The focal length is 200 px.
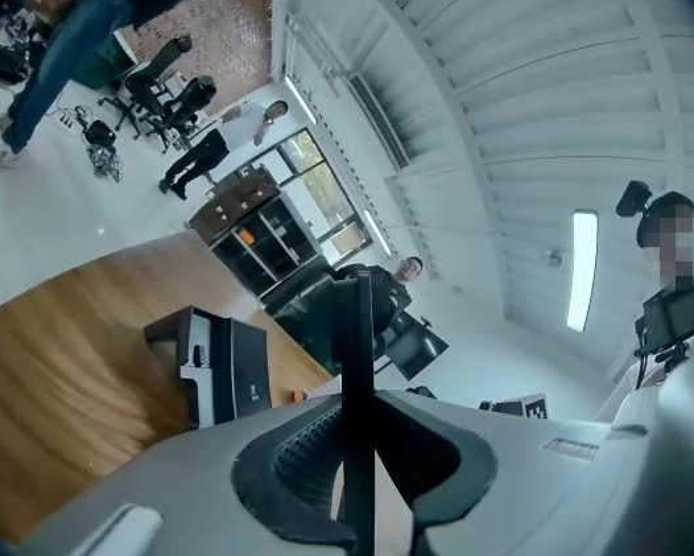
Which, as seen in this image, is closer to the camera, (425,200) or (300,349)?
(300,349)

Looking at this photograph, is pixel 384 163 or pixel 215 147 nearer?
pixel 215 147

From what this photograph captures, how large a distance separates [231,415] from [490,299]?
3.257m

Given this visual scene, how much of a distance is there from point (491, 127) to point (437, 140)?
0.661 metres

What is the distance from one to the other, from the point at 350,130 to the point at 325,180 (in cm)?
127.4

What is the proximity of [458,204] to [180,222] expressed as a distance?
3011mm

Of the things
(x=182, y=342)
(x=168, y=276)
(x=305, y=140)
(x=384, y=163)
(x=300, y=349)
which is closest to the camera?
(x=182, y=342)

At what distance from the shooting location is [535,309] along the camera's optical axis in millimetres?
1825

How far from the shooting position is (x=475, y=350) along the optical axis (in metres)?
2.123

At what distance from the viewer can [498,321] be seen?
7.570 ft

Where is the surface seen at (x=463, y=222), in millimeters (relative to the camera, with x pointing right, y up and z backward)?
(1458, 701, -2239)

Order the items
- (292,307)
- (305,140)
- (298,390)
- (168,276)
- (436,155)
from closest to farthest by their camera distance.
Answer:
(168,276), (298,390), (292,307), (436,155), (305,140)

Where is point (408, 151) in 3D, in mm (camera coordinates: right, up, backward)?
(787, 1646, -2272)

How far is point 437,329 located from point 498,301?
95.2 centimetres

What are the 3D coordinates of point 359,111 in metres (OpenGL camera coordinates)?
(0.146, 2.020, -2.012)

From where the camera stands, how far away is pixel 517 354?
1834mm

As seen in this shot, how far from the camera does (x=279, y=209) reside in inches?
67.71

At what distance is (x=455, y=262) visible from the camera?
2866mm

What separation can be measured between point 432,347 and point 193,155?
133.56 inches

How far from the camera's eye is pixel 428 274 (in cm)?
358.2

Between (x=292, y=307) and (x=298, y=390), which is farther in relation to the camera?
(x=292, y=307)

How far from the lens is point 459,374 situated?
6.478 feet

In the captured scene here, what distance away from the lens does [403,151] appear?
2.092 metres
